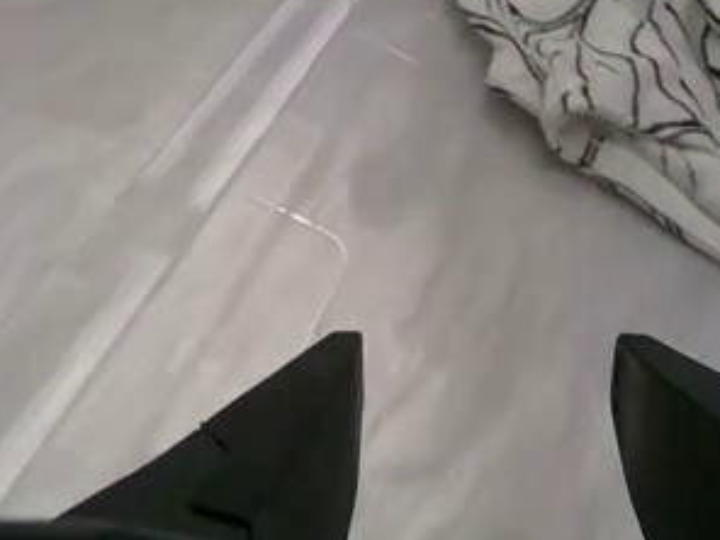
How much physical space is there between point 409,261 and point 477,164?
0.037 m

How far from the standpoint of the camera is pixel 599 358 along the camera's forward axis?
17.9 centimetres

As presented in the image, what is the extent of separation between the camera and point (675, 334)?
0.187 m

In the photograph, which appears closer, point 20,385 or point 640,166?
point 20,385

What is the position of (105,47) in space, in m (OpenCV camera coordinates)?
(-0.062, -0.054, 0.191)

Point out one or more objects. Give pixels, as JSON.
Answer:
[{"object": "patterned garment", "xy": [704, 57]}]

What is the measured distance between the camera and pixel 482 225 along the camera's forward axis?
0.627ft

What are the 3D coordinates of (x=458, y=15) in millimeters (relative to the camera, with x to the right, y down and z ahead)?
(29, -76, 230)

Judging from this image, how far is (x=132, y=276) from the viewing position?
0.163m

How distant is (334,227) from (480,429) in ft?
0.181

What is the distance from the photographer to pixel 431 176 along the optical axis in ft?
0.640

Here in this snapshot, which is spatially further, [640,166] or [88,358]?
[640,166]

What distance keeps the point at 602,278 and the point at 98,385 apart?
0.117 metres

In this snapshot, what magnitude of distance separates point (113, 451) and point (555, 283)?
105 millimetres

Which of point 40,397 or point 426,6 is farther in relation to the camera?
point 426,6

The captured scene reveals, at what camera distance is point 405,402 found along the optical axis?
16.2 cm

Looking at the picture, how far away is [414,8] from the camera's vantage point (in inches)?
8.91

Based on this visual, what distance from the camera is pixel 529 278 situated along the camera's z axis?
0.186 m
